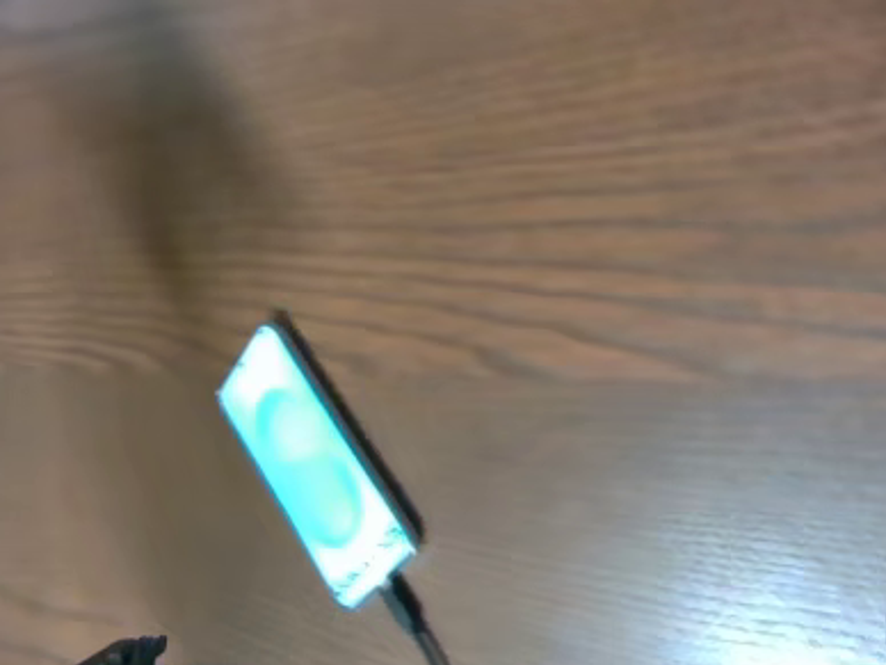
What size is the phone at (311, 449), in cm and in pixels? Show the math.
Real size ≈ 14.6 cm
Edge pixels: (250, 346), (388, 577)
Size in the image = √((388 - 250)² + (577 - 346)²) = 269 px
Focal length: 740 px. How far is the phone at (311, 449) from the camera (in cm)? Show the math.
Depth = focal length × real size / size in the image = 740 × 14.6 / 269 = 40.2 cm
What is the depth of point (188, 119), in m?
0.420
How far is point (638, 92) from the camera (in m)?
0.274
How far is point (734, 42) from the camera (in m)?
0.253
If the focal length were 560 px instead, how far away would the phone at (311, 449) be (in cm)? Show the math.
Depth = focal length × real size / size in the image = 560 × 14.6 / 269 = 30.4 cm
